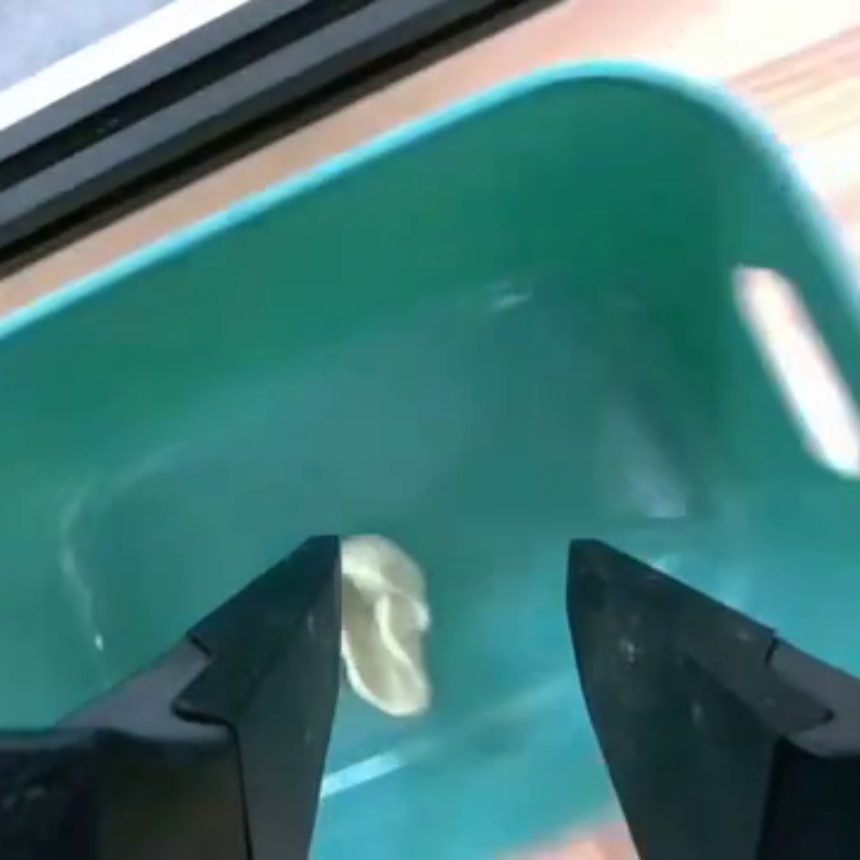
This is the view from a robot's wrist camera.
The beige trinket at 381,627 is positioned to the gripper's left.
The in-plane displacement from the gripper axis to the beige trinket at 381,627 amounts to 1 centimeter to the left and 3 centimeters down.
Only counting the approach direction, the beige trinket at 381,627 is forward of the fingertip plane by 4 centimeters.
